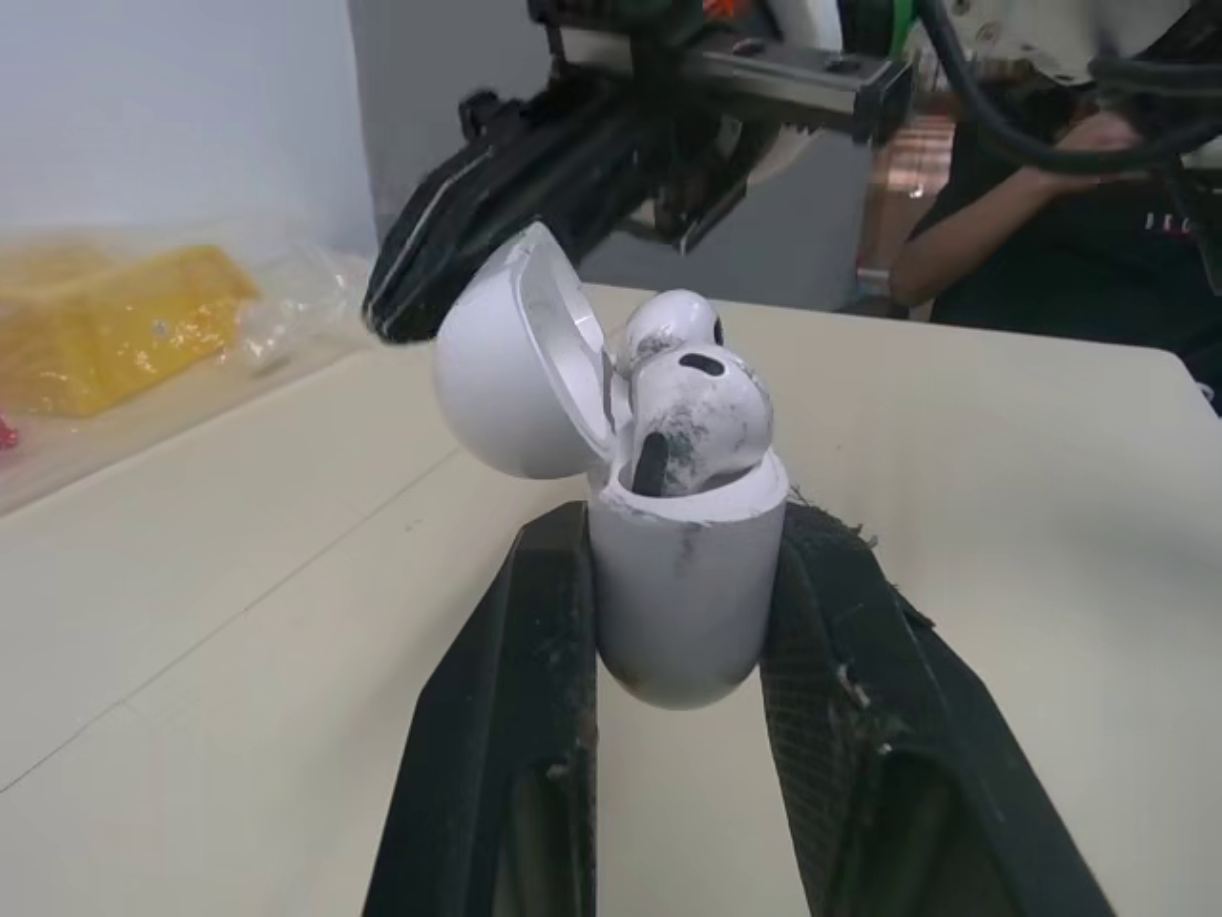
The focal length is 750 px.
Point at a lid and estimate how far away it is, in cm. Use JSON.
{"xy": [524, 362], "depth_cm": 7.8}
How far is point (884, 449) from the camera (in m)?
0.39
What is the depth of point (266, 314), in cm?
56.8
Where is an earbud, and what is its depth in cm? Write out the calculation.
Position in the image: (701, 409)
Opposite edges: (702, 346), (702, 491)
Apparent span = 491 − 346 = 145 px
Physical span ≈ 1.5 cm
Depth = focal length × physical span / apparent span = 750 × 1.5 / 145 = 7.8 cm
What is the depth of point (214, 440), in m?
0.42
